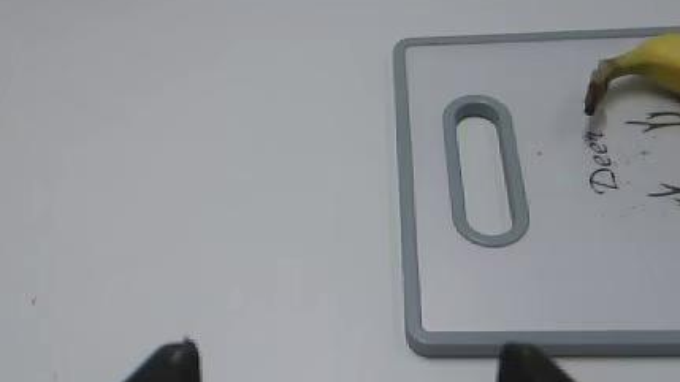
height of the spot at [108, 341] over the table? approximately 0.000 m
